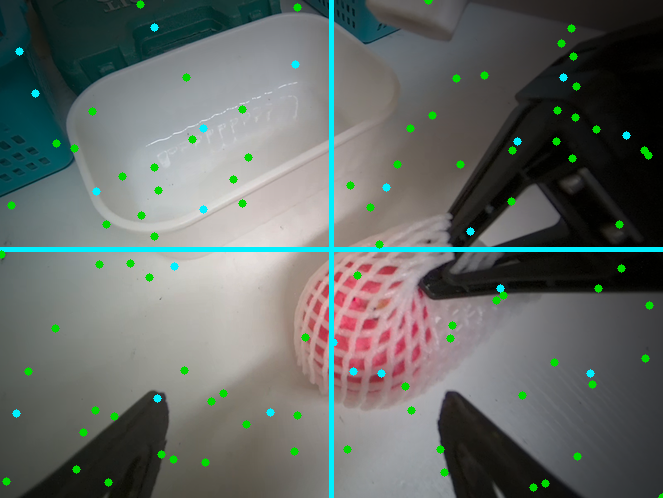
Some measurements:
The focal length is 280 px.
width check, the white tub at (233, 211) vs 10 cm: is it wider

Yes.

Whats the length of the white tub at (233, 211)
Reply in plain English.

The overall length of the white tub at (233, 211) works out to 23.9 cm.

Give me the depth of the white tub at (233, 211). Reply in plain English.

The range from the camera to the white tub at (233, 211) is 19.3 cm.

